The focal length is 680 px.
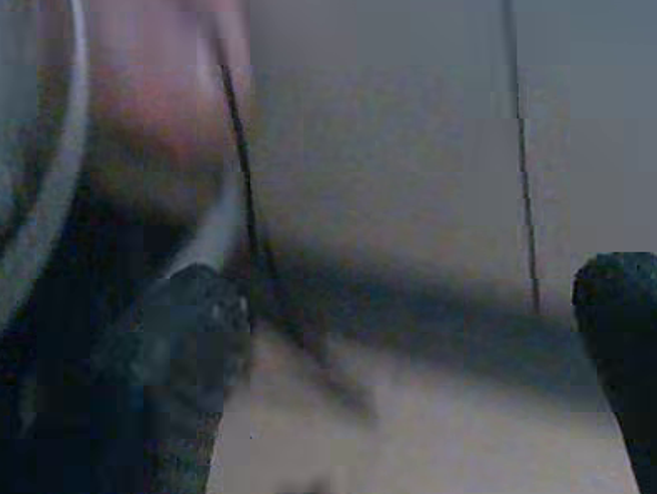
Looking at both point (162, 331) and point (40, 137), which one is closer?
point (162, 331)

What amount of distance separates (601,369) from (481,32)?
1.442 ft

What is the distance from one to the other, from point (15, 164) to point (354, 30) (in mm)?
281

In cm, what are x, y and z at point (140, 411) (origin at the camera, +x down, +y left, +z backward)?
(1.7, 1.9, -7.1)

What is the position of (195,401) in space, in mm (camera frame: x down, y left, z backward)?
(19, 17, -86)

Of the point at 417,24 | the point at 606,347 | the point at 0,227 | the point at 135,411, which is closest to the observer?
the point at 135,411

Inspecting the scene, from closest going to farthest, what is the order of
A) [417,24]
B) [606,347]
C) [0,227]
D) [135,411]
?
[135,411], [606,347], [0,227], [417,24]

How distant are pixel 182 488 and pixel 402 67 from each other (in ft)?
1.678

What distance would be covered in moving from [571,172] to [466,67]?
0.133 metres

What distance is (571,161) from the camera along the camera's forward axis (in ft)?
1.825

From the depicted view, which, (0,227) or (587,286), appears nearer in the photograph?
(587,286)

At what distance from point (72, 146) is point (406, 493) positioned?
52.0cm

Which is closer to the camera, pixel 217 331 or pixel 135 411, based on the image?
pixel 135 411

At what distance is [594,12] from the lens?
436 mm

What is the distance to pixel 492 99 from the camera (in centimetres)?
54.0

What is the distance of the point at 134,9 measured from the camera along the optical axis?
447mm

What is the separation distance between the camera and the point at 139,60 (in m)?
0.466

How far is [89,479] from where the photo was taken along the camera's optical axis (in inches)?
2.51

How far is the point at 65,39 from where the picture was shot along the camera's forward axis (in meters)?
0.405

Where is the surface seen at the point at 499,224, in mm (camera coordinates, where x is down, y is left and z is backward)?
(-23, -173, -674)

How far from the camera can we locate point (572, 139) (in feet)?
1.760

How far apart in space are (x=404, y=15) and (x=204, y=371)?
0.469m

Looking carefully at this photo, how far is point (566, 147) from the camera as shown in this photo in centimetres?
54.6
